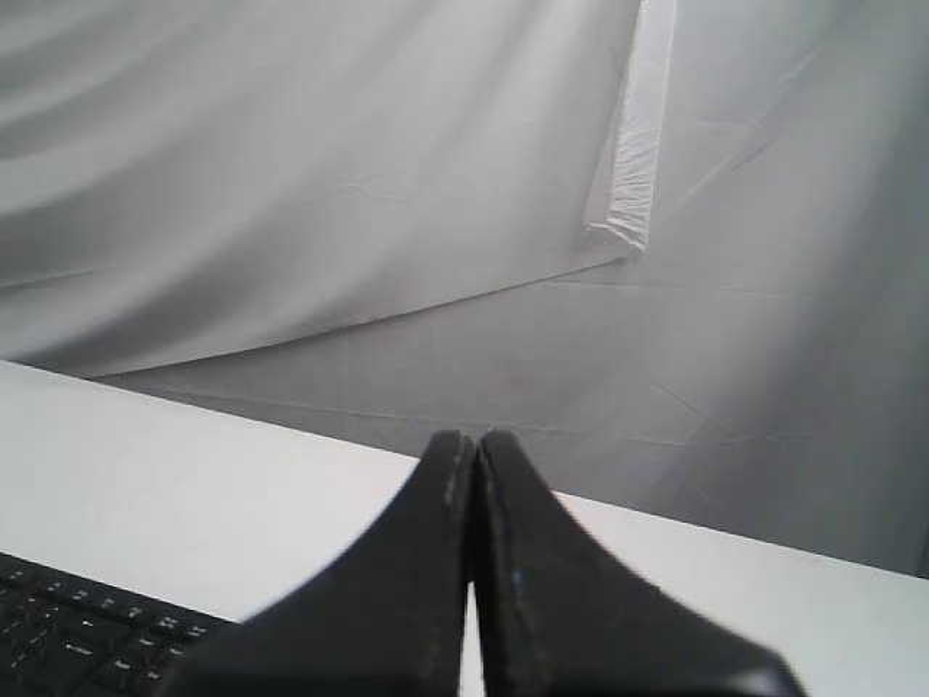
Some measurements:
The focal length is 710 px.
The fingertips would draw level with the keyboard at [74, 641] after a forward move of 20.8 cm.
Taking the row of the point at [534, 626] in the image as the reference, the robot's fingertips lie above it.
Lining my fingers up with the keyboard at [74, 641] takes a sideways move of 21.1 cm to the left.
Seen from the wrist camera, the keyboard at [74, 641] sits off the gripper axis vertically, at 22.8 cm down.
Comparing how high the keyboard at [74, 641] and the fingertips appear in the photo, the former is lower.
